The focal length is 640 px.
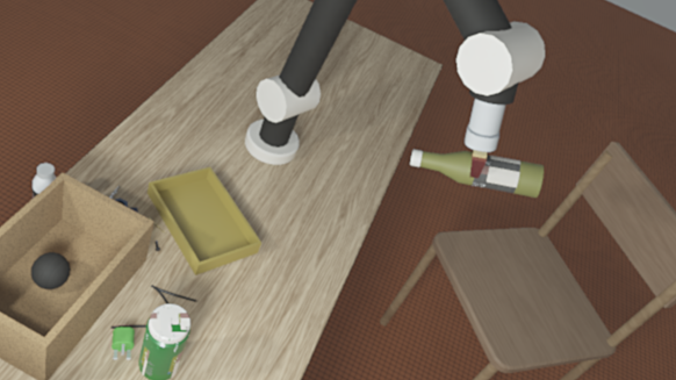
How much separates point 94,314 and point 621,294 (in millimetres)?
2255

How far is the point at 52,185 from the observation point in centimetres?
115.7

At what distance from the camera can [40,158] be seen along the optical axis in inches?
86.55

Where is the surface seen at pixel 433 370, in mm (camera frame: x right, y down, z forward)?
(311, 587, 2154)

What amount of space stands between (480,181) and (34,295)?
2.707 ft

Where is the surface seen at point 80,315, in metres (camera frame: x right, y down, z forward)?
(-0.421, 0.205, 1.039)

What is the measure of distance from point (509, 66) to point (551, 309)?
40.95 inches

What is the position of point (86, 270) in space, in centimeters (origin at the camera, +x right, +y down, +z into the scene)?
(-47.5, 15.1, 119.7)

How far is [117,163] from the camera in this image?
1.400 m

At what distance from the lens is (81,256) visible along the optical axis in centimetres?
121.3

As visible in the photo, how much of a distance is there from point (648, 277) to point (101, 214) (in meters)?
1.375

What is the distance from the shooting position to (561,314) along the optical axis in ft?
6.095

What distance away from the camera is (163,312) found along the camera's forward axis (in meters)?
1.034

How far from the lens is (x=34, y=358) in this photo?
0.994m

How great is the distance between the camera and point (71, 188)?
118.3cm

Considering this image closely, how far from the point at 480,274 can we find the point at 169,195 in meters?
0.932

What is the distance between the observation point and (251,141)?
153.9 cm
